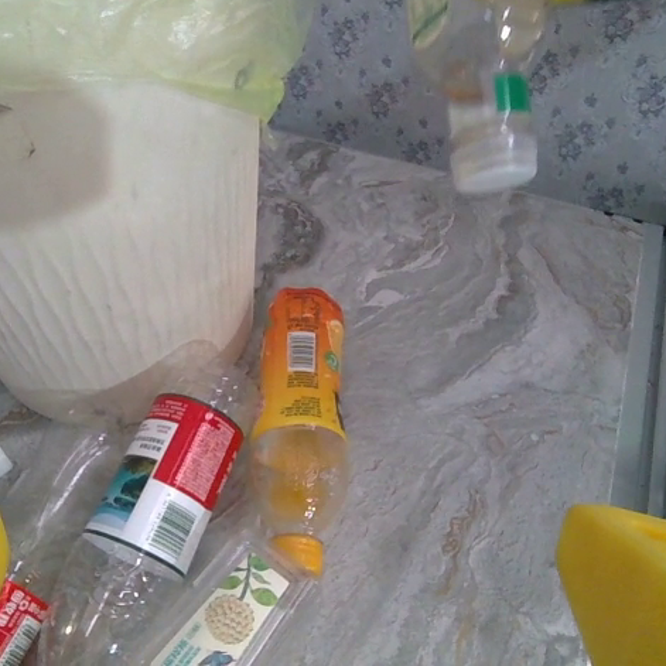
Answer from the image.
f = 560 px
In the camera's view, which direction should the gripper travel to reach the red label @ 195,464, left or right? left
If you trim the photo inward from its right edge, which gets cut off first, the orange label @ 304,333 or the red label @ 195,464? the orange label
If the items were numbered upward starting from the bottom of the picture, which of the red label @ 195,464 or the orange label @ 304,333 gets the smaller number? the red label
